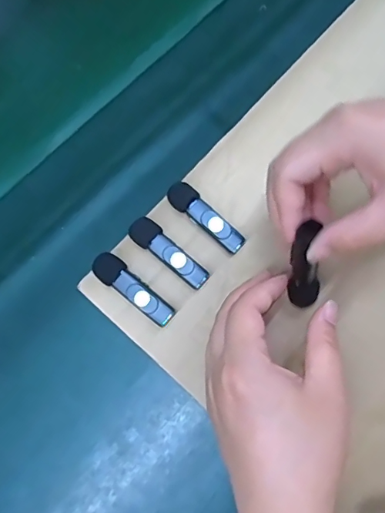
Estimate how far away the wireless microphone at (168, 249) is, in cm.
32.8
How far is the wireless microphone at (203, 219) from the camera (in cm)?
33.5
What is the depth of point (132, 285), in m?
0.316
